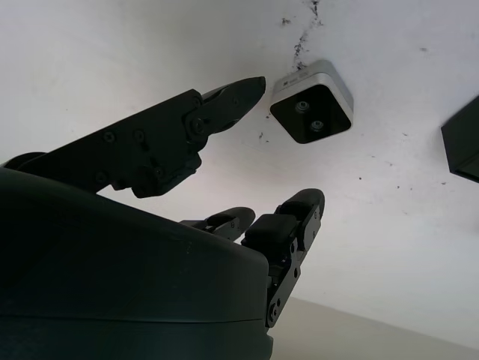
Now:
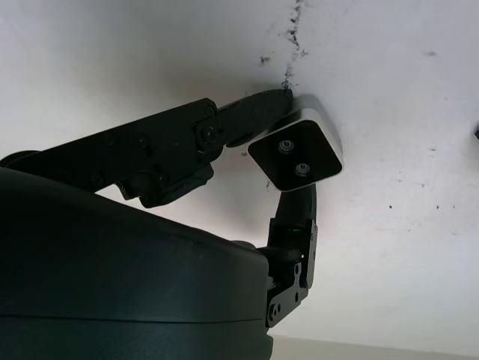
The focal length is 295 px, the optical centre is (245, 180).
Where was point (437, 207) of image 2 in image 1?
[398, 186]
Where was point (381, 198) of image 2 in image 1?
[354, 168]
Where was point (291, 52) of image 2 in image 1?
[310, 20]
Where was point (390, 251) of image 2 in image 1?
[351, 218]
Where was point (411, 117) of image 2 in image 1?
[395, 102]
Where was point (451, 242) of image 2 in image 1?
[402, 220]
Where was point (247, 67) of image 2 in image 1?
[269, 24]
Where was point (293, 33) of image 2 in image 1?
[315, 3]
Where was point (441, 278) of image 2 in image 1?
[387, 251]
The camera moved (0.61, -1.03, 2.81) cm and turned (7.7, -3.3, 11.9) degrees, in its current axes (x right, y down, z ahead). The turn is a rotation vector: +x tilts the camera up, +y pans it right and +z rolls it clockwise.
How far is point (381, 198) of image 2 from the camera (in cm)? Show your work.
Match in image 1: (354, 168)
Lens distortion: small
Without the rotation = (354, 168) rotated by (-7.7, 3.3, -11.9) degrees = (373, 183)
Parallax in y = 183 - 198 = -15 px
Pixels from centre = 183 - 180 = 3 px
Depth = (focal length * move down - pixels from centre * move ahead) / parallax = (295 * (-1.03) - 3 * 2.81) / (-15) = (-303.85 - 8.43) / (-15) = -312.28 / (-15) = 20.8 cm
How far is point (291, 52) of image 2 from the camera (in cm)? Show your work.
Match in image 1: (310, 20)
Lens distortion: small
Without the rotation = (310, 20) rotated by (-7.7, 3.3, -11.9) degrees = (294, 56)
Parallax in y = 56 - 52 = 4 px, too small to triangulate
Estimated depth ~ 13.9 cm
